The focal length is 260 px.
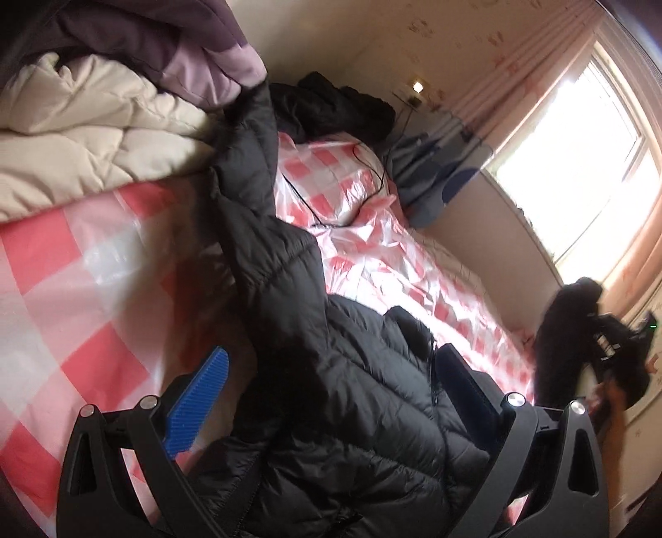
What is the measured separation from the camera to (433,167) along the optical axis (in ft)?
3.050

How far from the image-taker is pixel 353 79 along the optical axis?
89.7 centimetres

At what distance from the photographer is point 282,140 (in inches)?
22.85

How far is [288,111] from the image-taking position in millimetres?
545

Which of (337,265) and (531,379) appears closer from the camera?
(337,265)

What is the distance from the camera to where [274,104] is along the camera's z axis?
519 millimetres

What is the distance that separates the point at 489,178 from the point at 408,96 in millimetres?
521

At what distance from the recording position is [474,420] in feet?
0.226

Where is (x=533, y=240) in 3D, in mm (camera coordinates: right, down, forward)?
(968, -182, 932)

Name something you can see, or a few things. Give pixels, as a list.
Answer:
- bed [83,265]
- black puffer jacket [356,397]

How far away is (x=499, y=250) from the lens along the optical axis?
3.395ft

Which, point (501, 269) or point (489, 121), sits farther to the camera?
point (501, 269)

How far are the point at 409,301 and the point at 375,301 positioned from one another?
0.528 ft

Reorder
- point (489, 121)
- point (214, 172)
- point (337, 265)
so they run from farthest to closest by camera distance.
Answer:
point (489, 121)
point (337, 265)
point (214, 172)

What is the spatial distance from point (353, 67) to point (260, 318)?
4.020ft

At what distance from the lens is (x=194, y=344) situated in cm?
18.8

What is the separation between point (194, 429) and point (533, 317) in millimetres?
1513

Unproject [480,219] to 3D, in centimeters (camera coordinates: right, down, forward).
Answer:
(69.7, -27.7, 102.7)
